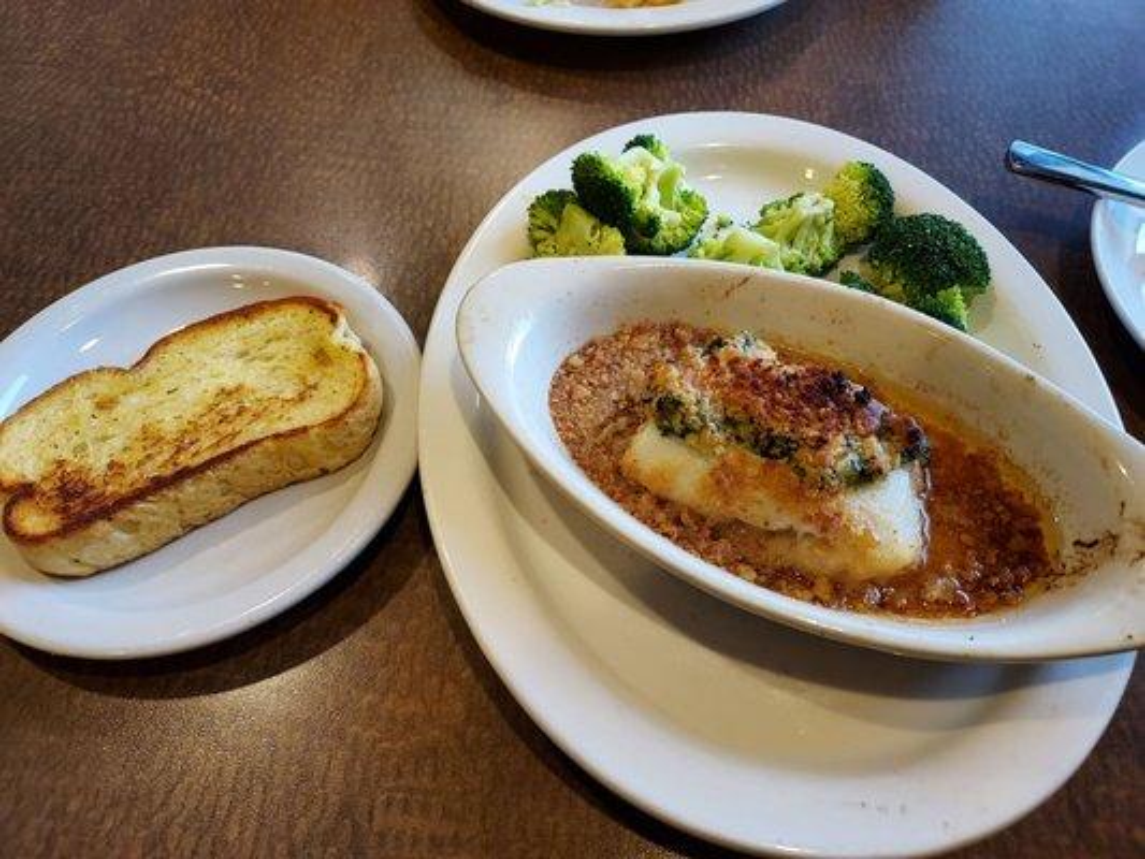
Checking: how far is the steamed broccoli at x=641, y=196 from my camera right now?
Approx. 0.441m

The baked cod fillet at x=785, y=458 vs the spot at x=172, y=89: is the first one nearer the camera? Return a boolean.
True

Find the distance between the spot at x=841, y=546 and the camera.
Approx. 0.347m

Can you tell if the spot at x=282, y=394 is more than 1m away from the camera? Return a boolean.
False

